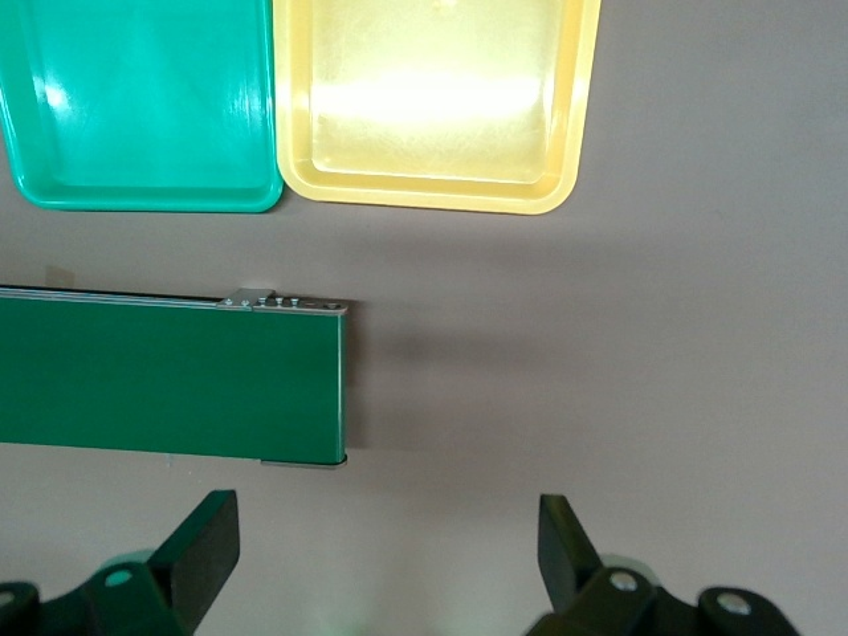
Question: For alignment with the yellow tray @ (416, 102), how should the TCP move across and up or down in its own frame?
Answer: 0.4 centimeters to the right, then 21.9 centimeters up.

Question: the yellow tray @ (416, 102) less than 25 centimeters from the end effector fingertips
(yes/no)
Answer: No.

